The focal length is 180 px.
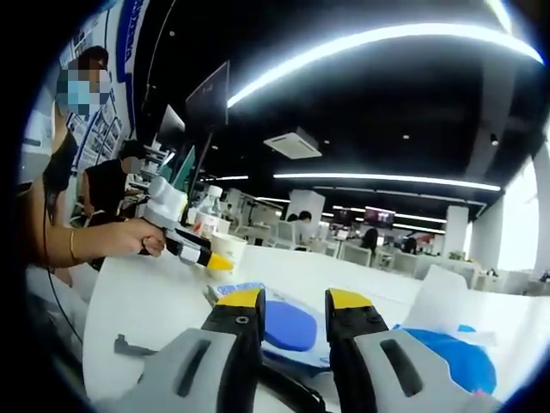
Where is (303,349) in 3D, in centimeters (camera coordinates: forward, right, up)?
(15.9, 1.3, -15.7)

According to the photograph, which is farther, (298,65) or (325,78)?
(325,78)

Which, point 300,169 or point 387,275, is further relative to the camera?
point 300,169

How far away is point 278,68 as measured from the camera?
1.778m

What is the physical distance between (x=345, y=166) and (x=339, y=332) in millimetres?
4504

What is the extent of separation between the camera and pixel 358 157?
3718mm

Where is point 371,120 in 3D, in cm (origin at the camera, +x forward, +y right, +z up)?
(249.1, 128.5, 144.7)

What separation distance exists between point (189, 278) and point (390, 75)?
2591 millimetres

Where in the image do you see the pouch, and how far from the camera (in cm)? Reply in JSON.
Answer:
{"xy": [288, 327], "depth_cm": 19.3}

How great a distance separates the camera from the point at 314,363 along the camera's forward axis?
139mm

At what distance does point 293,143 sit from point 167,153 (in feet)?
11.116

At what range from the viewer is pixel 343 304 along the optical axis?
88 millimetres

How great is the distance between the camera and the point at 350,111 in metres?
2.478

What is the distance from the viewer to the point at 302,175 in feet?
15.726

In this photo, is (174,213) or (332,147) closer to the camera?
(174,213)

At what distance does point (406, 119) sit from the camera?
84.35 inches

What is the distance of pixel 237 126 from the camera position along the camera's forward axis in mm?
3720

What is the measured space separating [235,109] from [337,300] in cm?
383.6
